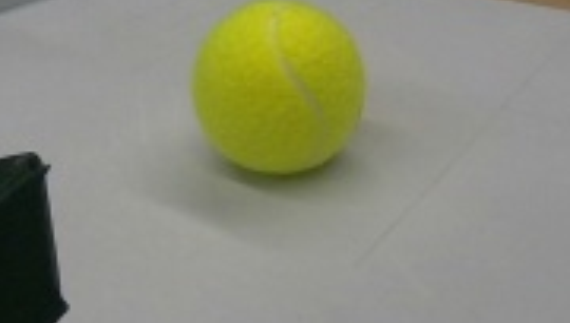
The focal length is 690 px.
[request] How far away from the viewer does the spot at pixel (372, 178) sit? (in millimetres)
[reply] Roughly 270 mm.
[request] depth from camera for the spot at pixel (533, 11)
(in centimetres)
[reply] Roughly 43.0 cm.
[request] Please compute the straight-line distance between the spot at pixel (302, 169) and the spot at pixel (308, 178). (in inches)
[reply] Roughly 0.6 in.
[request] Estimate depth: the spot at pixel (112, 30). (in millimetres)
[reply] Roughly 422 mm.
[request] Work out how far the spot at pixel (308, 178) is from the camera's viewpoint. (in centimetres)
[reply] Roughly 27.2 cm.
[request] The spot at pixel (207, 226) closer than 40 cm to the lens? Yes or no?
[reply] Yes.
